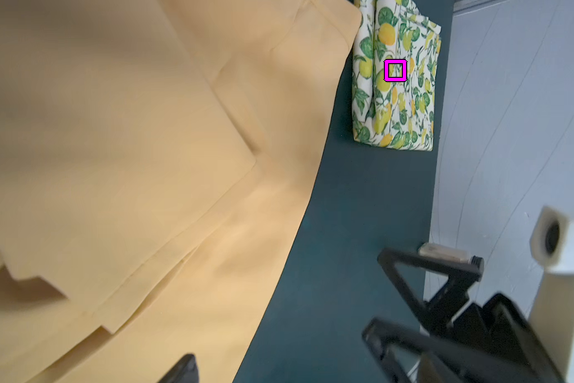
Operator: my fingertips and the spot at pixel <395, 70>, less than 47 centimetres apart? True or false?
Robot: true
